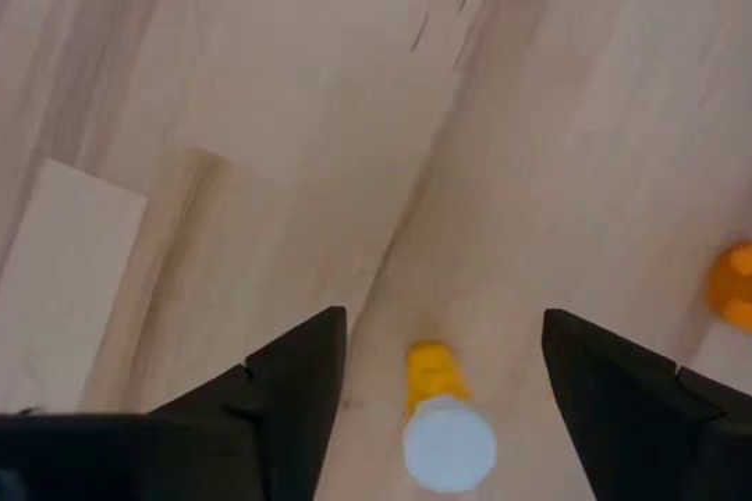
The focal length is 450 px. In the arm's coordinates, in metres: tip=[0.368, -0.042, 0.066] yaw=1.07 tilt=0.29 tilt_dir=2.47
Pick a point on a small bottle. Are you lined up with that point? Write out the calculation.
Small bottle: pixel (442, 416)
Where the gripper would land: (428, 290)
Gap right in the image ≈ -0.002 m
Gap up in the image ≈ -0.026 m
Image right, in the arm's axes = (cos(yaw), sin(yaw)) = (cos(1.07), sin(1.07)) = (0.480, 0.877)
Image up, in the arm's axes = (-sin(yaw), cos(yaw)) = (-0.877, 0.480)
Move = gap right × image right + gap up × image up = -0.002 × (0.480, 0.877) + (-0.026) × (-0.877, 0.480) = (0.022, -0.014) m
Goal = tip + move = (0.368, -0.042) + (0.022, -0.014) = (0.390, -0.056) m
Length of the move = √(0.022² + (-0.014)²) = 0.026 m
Lined up (within 0.02 m)? 0.026 ≥ 0.02, so no
